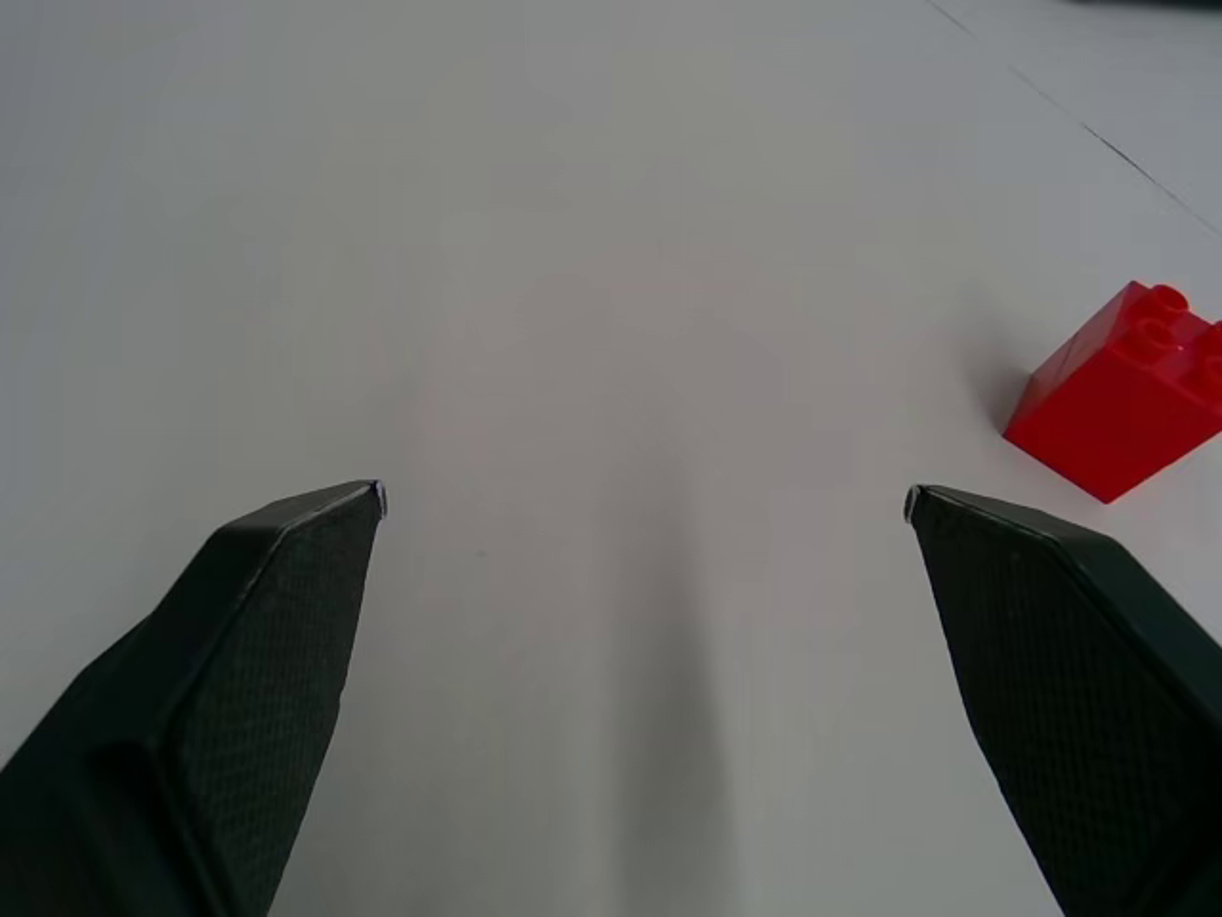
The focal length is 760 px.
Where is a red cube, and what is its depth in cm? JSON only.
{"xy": [1129, 390], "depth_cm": 17.0}
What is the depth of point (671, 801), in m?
0.130
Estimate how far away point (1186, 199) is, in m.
0.282
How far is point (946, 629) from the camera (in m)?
0.090
